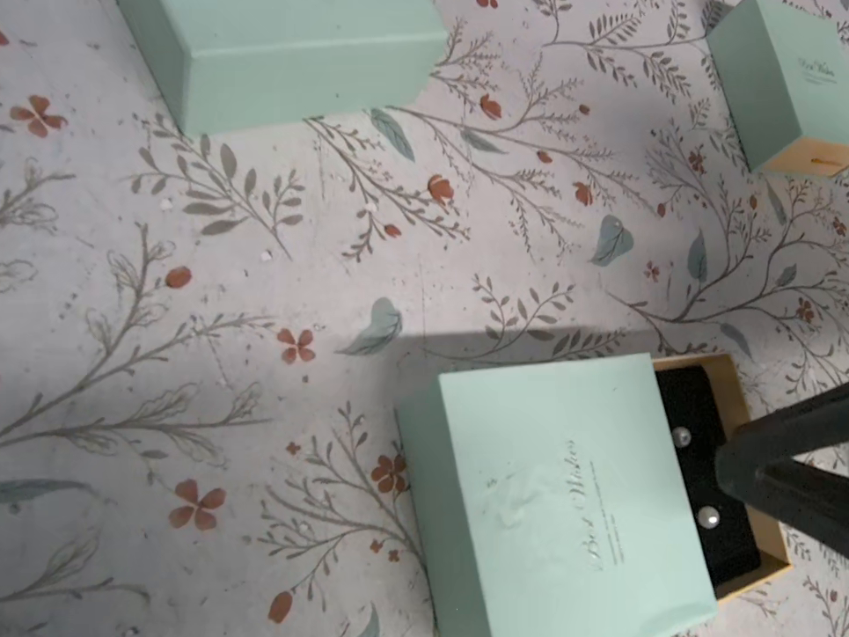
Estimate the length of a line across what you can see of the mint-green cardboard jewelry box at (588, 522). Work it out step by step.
Real size ≈ 9.4 cm
Edge pixels: (425, 553), (688, 504)
Size in the image = sqrt((688 - 425)^2 + (553 - 504)^2) = 268 px
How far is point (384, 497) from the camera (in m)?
0.197
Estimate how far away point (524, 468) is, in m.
0.182
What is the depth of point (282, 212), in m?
0.204
